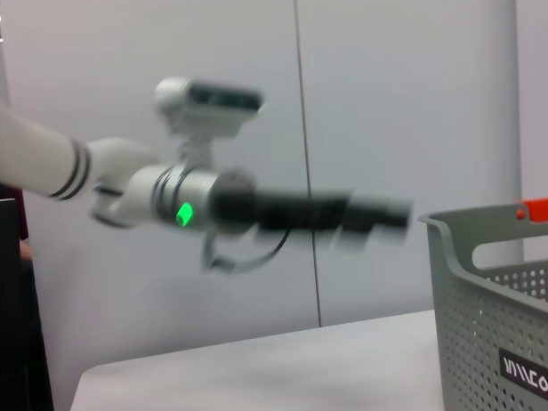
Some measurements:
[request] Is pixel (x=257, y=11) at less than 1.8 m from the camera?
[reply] yes
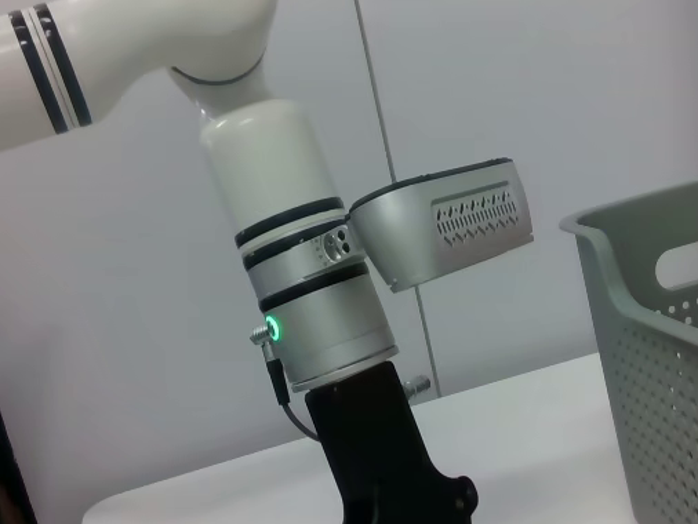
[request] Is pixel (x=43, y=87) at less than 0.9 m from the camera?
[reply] yes
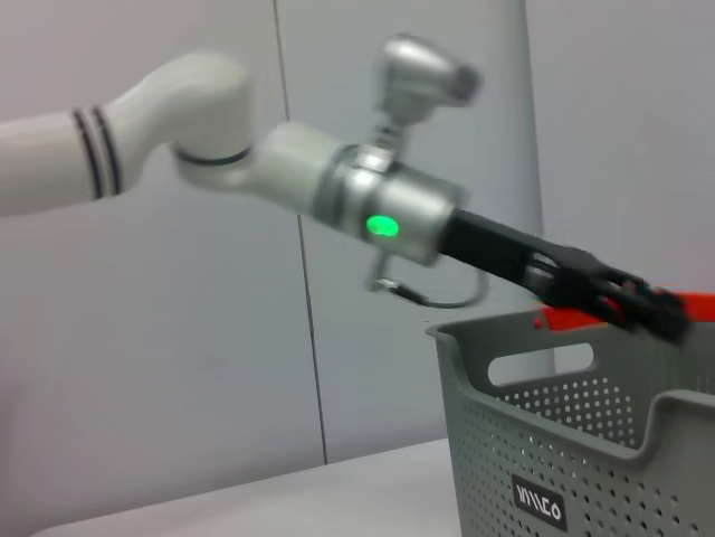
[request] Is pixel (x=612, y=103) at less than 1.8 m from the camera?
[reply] yes
